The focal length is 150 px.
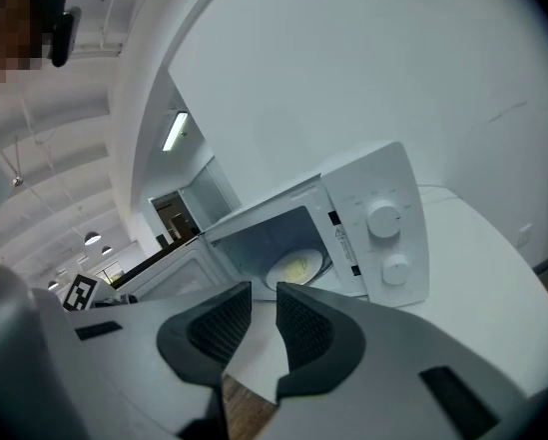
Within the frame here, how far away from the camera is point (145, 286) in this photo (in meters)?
0.251

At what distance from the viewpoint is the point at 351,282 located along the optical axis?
256 millimetres

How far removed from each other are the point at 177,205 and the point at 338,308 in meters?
5.019

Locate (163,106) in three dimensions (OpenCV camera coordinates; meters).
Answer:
(-0.998, -1.031, 0.951)

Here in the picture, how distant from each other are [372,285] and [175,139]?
12.849ft

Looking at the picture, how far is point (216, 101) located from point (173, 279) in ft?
2.684

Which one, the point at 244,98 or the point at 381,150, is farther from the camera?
the point at 244,98

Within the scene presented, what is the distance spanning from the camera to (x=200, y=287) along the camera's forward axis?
0.360 meters

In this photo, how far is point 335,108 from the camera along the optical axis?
435mm

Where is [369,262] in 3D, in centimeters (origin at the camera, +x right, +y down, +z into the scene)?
(13.2, 5.9, 18.9)

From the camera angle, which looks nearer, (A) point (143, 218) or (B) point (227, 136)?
(B) point (227, 136)

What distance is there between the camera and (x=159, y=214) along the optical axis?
3642 millimetres

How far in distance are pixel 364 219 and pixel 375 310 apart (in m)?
0.126

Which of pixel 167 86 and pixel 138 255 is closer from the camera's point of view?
pixel 167 86

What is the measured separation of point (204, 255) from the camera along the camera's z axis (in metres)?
0.374

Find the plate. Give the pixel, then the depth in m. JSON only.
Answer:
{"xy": [295, 268], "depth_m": 0.381}

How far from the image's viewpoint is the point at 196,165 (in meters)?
3.692

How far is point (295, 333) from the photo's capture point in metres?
0.085
